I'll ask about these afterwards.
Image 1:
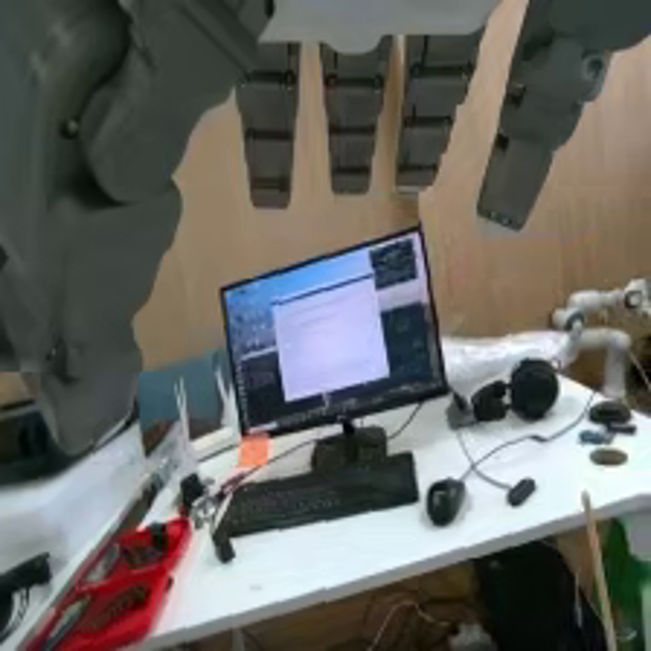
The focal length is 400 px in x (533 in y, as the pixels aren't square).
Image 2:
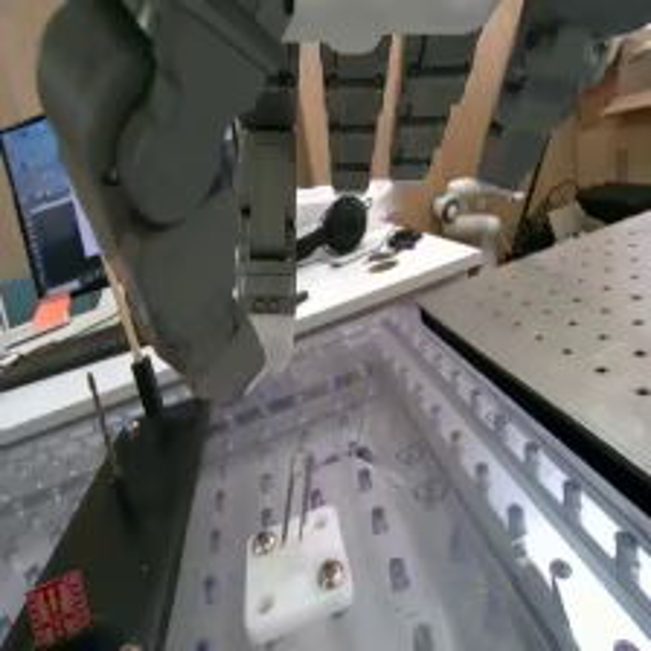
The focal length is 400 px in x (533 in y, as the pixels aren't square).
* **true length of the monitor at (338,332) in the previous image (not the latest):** 0.533 m
